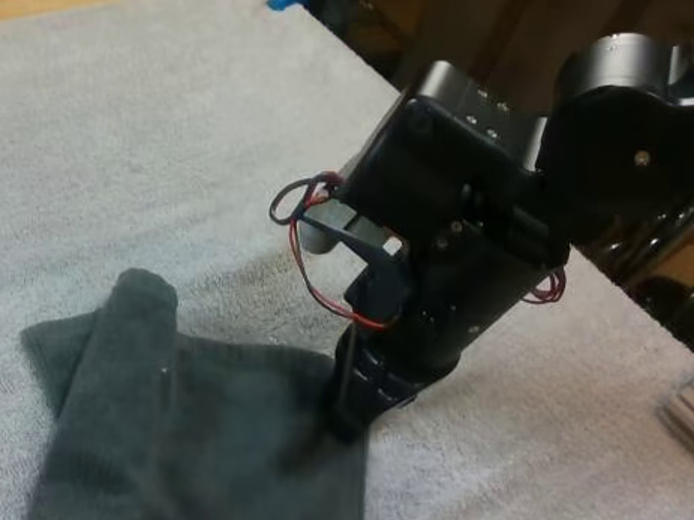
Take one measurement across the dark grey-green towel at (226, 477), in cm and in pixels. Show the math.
True size ~ 16.9 cm
Edge pixels: (44, 466), (361, 486)
Size in the image = sqrt((361 - 44)**2 + (486 - 466)**2) = 318 px
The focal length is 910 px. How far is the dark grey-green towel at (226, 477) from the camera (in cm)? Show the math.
Depth = focal length * true size / size in the image = 910 * 16.9 / 318 = 48.4 cm
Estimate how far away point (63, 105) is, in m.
0.624
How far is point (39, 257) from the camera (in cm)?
53.7
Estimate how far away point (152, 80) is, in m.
0.667
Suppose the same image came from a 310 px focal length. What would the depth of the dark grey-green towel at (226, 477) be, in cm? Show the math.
Depth = focal length * true size / size in the image = 310 * 16.9 / 318 = 16.5 cm
